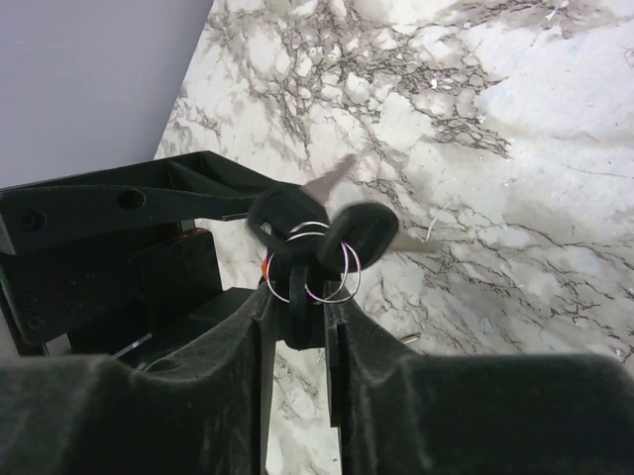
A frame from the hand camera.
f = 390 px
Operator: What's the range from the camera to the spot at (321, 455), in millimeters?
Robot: approximately 351 mm
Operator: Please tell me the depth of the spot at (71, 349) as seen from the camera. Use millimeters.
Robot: approximately 167 mm
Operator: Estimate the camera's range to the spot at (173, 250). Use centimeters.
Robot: approximately 20.0 cm
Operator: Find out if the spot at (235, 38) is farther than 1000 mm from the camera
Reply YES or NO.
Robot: NO
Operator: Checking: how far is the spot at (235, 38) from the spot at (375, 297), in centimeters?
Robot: approximately 42.8 cm
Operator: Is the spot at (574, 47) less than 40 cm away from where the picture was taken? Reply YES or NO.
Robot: YES
